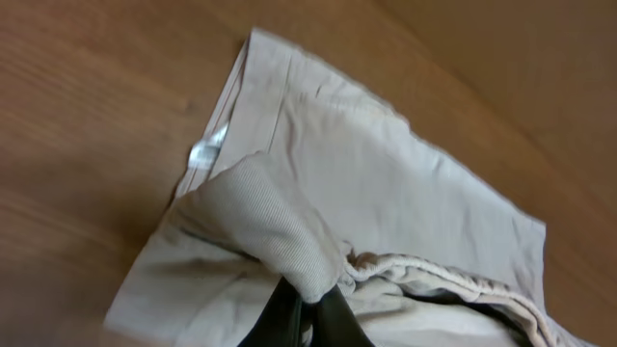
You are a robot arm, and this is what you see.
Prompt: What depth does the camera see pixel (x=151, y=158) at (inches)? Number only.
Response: 9.7

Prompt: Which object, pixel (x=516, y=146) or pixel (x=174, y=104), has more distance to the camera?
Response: pixel (x=516, y=146)

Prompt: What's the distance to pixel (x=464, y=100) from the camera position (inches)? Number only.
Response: 17.7

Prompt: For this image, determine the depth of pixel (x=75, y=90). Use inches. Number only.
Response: 9.0

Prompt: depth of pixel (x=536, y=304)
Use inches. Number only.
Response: 17.8

